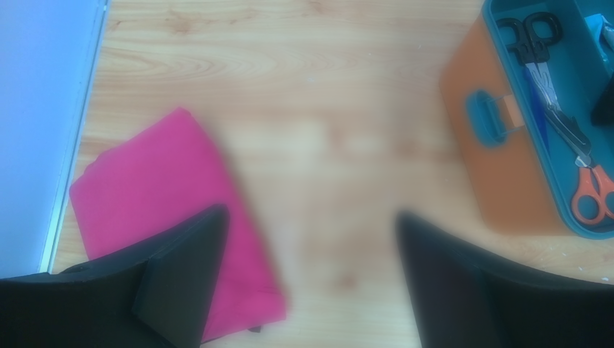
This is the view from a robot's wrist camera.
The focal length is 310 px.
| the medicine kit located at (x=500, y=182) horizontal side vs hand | Right. |
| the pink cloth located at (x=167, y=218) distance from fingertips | 221 mm. |
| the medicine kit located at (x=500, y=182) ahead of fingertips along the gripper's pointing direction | 107 mm. |
